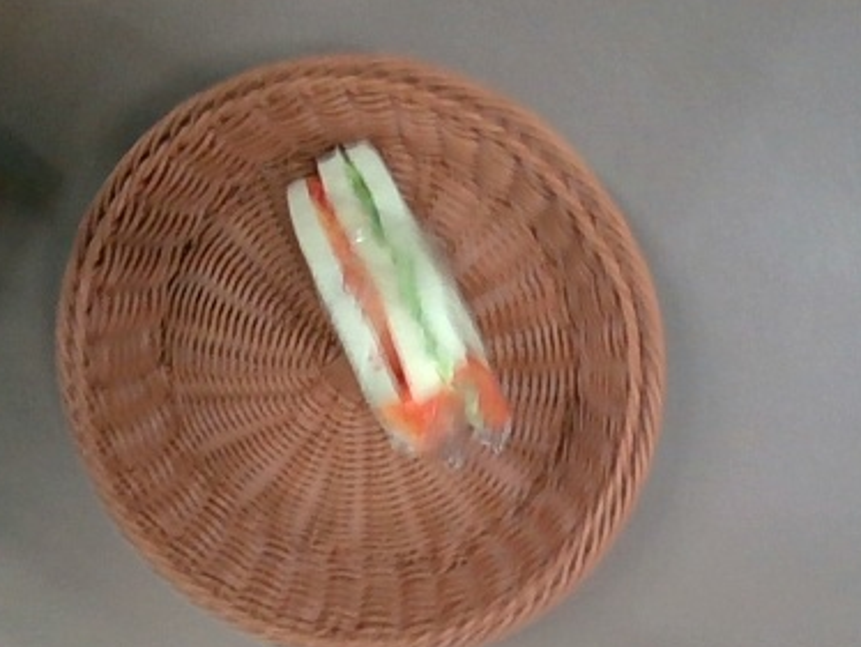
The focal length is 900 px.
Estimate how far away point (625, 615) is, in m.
0.50
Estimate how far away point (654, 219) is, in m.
0.43
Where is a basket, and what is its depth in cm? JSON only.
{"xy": [206, 445], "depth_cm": 49.3}
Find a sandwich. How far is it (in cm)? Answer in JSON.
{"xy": [394, 309], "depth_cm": 35.6}
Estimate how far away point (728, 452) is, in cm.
46.3
